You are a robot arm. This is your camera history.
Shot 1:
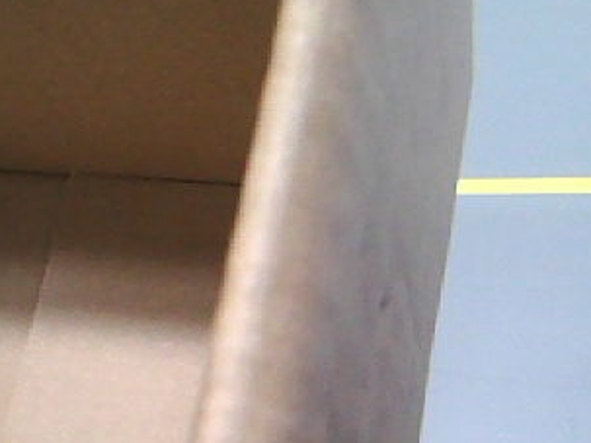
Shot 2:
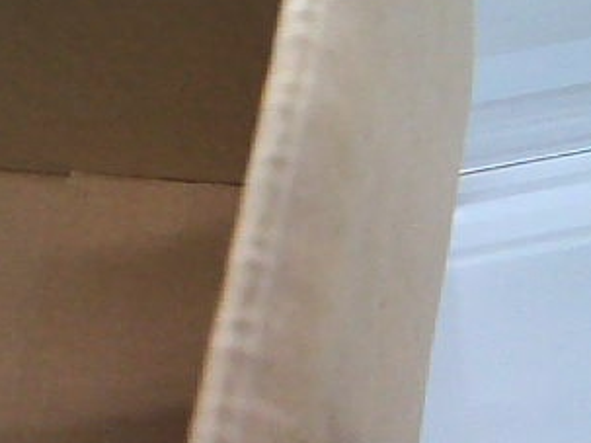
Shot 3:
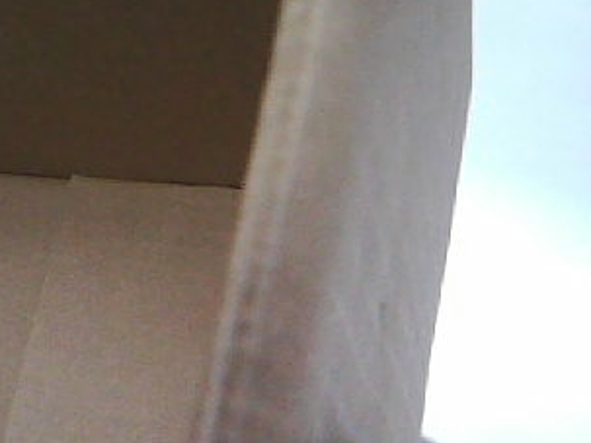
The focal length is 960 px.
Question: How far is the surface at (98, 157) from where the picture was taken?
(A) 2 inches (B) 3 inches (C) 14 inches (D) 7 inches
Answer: C

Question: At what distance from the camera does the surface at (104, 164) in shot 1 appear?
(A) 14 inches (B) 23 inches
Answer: A

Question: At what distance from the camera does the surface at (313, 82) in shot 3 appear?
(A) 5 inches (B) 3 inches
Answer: B

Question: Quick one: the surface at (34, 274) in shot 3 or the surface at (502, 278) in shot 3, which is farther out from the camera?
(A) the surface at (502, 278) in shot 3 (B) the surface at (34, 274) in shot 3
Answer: A

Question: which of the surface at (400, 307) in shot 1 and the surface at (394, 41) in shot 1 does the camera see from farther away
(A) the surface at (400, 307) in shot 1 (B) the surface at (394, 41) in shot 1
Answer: A

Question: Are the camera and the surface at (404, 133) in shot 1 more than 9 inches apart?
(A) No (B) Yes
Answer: A

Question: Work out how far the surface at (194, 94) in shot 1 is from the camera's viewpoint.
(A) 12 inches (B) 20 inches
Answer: A

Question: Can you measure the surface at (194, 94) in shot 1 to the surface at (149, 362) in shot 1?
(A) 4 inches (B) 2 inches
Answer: A

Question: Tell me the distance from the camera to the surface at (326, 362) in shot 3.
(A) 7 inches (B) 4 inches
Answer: B

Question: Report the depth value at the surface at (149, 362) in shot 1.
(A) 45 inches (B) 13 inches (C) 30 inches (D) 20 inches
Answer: B

